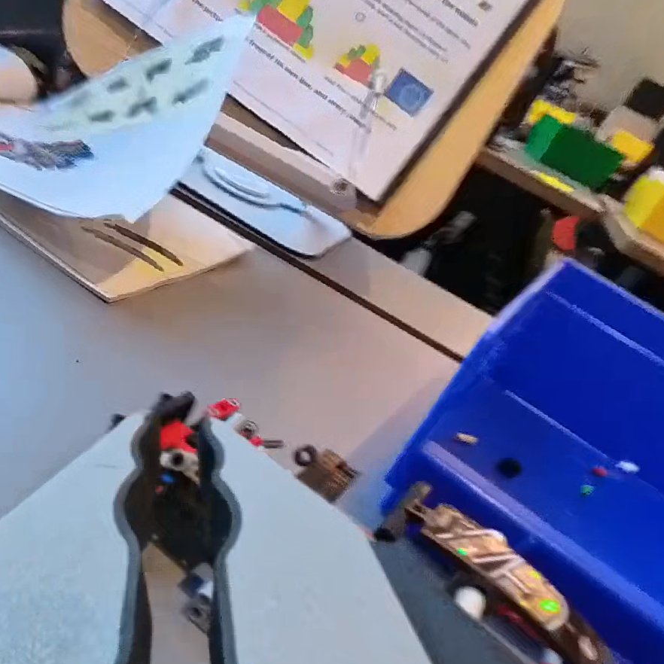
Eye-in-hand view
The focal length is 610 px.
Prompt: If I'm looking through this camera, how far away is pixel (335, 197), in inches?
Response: Pixel (335, 197) sits about 20.8 in away.

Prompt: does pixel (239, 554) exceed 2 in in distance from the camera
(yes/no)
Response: Yes.

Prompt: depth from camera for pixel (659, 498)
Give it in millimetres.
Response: Approximately 511 mm.

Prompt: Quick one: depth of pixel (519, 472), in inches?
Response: Roughly 16.5 in from the viewpoint.

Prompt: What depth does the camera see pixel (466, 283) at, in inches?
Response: Maybe 78.0 in.

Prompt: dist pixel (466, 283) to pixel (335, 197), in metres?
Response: Around 1.496 m.

